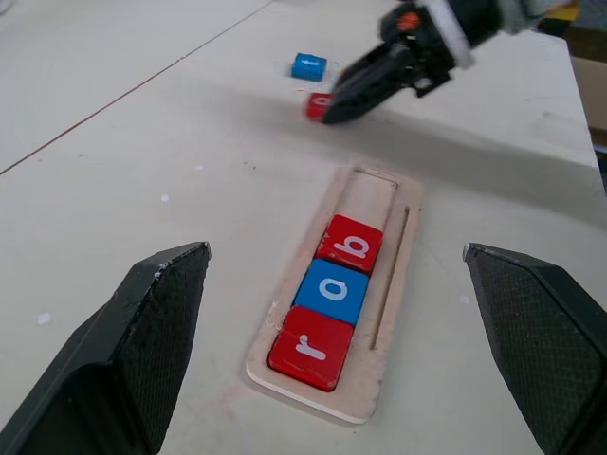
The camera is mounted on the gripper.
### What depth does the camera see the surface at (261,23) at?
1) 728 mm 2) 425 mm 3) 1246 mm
2

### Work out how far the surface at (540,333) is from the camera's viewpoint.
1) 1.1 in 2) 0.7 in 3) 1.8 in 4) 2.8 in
4

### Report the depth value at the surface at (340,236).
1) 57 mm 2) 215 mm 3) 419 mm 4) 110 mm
2

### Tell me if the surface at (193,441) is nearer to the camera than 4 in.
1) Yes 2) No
2

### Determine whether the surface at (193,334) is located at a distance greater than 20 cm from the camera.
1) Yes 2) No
2

